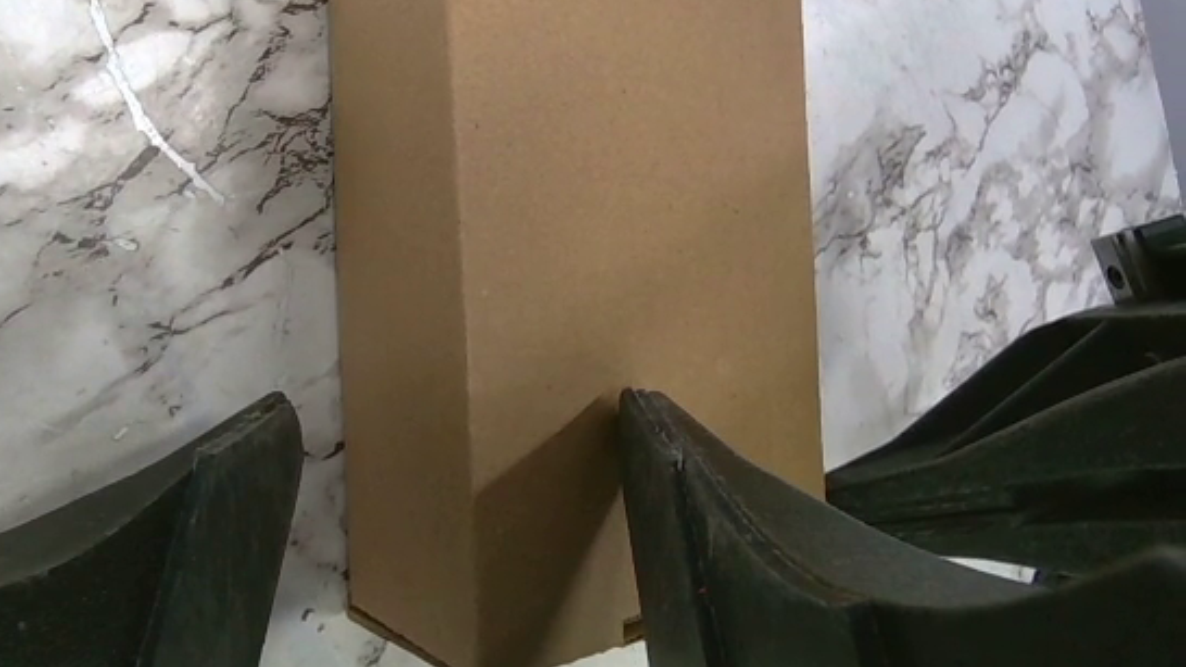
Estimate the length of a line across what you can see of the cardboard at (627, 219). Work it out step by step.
Actual span: about 9.9 cm
Opposite edges: (338, 231), (809, 213)
Span in pixels = sqrt((809 - 338)^2 + (231 - 213)^2) = 471 px
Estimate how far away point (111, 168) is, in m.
0.150
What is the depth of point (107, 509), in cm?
9.1
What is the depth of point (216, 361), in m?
0.160
